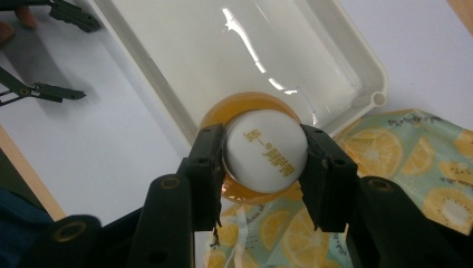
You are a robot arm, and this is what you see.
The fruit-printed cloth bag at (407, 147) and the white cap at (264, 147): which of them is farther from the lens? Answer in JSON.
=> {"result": "fruit-printed cloth bag"}
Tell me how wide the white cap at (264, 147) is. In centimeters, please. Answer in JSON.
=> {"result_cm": 3.2}
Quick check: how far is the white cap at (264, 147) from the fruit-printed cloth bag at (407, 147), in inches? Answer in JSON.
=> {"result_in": 7.2}
